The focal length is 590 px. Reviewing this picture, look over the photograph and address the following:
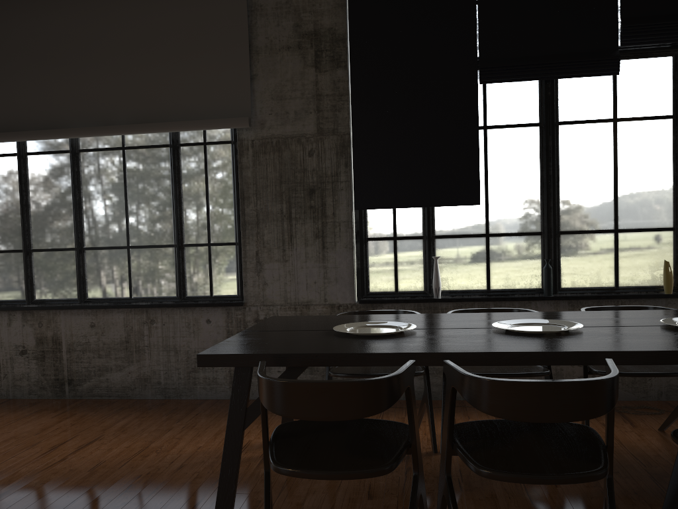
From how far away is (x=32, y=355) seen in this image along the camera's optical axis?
631 cm

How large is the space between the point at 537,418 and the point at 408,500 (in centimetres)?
147

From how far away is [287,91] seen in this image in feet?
19.0

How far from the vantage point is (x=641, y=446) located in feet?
14.2

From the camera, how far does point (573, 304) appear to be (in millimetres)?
5541

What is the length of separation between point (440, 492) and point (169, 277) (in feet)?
13.5

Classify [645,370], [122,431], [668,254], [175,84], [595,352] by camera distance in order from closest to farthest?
[595,352]
[645,370]
[122,431]
[668,254]
[175,84]

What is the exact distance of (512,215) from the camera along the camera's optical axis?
5671 millimetres

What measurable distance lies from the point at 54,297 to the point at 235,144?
2.59m

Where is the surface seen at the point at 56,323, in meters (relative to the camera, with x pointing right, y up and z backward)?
(-3.01, -0.54, -6.25)

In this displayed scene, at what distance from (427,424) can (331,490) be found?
1509 mm

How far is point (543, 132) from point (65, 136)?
4745 millimetres

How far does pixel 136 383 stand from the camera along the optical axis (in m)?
6.16

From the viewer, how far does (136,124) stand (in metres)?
5.86

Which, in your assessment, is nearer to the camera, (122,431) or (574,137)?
(122,431)

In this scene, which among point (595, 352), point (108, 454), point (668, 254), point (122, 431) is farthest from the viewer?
point (668, 254)

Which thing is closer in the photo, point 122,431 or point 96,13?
point 122,431

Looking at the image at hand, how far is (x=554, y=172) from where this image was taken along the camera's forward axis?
18.3ft

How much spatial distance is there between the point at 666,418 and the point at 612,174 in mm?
2237

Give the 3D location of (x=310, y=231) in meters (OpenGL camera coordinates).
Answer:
(-0.29, 0.42, -5.84)

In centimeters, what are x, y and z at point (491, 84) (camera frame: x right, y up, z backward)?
(146, 181, -563)

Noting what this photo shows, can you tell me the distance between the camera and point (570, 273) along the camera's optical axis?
5.63 meters
